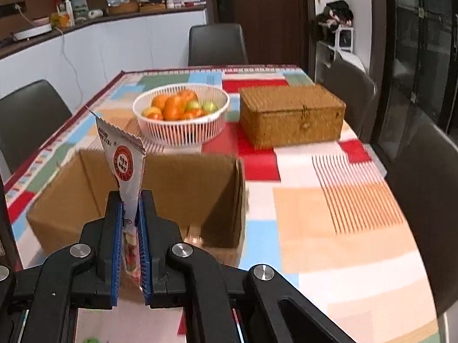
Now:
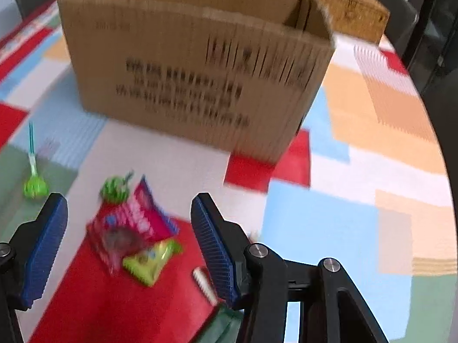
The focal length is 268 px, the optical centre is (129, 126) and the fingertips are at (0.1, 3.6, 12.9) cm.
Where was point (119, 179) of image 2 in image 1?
[93, 340]
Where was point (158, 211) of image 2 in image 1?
out of view
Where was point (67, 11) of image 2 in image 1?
[35, 225]
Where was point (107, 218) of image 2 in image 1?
out of view
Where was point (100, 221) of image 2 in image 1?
out of view
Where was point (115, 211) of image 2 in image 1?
out of view
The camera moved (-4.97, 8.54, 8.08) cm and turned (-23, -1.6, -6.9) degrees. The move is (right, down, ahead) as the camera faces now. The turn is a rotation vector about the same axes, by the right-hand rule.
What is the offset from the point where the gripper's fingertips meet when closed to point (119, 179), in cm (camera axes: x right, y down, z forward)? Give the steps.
In image 1: (93, 340)
Lens distortion: too large to triangulate
Depth by eye ≈ 23.9 cm
Right of the camera ≈ -0.8 cm
Down from the camera ≈ 4.9 cm
Offset = (right, down, depth) - fingertips = (-0.8, 4.9, 23.9) - (0.1, 3.6, 12.9) = (-0.9, 1.3, 11.0) cm
If I closed now, would that point be between the fingertips? no
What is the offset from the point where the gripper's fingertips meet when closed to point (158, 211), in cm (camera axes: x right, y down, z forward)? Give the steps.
In image 1: out of view, so can't triangulate
Depth by eye ≈ 19.2 cm
Right of the camera ≈ 2.2 cm
Down from the camera ≈ 6.4 cm
Offset = (right, down, depth) - fingertips = (2.2, 6.4, 19.2) - (0.1, 3.6, 12.9) = (2.1, 2.8, 6.3) cm
If I closed now, would that point be between the fingertips? no
